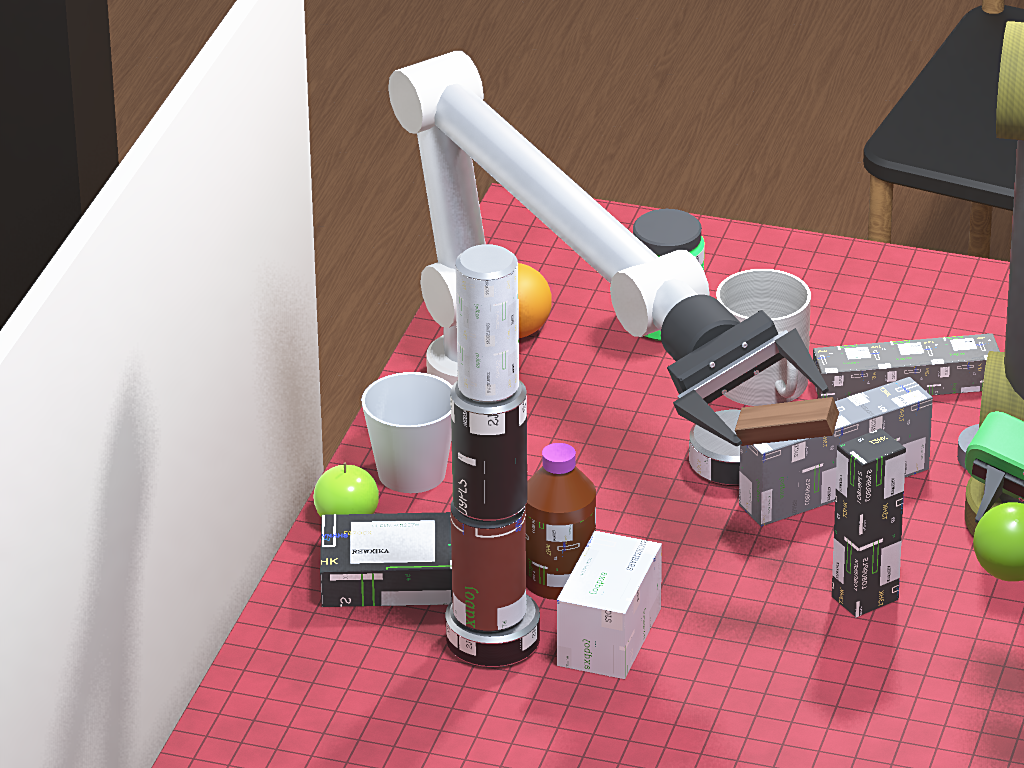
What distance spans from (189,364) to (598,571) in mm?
648

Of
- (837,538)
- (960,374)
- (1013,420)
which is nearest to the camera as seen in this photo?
(1013,420)

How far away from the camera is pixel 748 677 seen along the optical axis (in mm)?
4019

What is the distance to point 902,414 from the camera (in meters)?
4.224

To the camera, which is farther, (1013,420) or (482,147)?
(482,147)

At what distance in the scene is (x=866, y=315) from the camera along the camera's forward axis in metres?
4.500

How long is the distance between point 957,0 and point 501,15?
66.7cm

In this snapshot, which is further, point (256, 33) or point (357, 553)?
point (256, 33)

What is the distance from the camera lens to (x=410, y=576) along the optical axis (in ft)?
13.428

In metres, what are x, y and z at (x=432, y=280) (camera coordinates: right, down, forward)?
(-0.077, -0.100, 4.334)

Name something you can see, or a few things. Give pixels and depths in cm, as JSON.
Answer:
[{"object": "box", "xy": [903, 361], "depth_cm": 436.4}, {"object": "can", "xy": [488, 571], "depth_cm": 397.7}]

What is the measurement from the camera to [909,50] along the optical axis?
6460 millimetres

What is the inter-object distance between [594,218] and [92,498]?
0.562 metres

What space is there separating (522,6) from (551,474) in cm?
259.2

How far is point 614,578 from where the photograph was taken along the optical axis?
4.018 meters

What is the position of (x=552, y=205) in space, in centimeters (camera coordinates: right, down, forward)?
(3.7, -16.5, 415.7)

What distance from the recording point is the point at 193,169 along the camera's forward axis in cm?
441.7

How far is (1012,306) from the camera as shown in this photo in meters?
4.053
